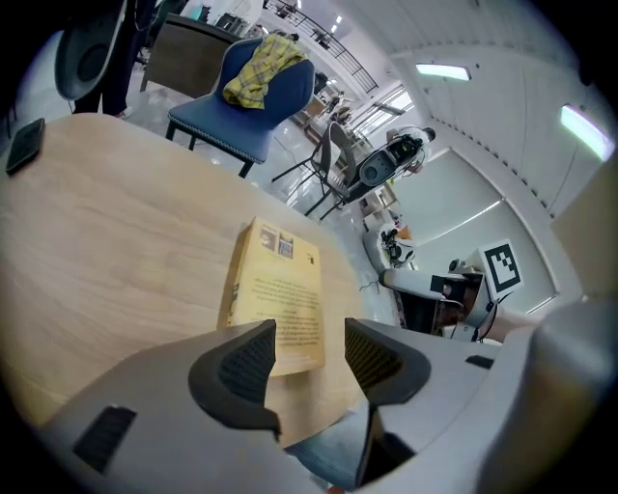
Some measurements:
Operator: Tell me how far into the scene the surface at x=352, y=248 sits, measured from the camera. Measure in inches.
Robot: 66.0 in
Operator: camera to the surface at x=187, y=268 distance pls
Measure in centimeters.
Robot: 15.8 cm
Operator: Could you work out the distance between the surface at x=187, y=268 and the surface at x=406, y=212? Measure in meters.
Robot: 3.214 m
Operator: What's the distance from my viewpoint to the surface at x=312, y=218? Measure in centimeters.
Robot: 130.9 cm
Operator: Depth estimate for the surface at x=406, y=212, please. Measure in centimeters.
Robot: 249.7 cm
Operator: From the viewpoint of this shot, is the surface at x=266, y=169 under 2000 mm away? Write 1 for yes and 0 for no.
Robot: 1
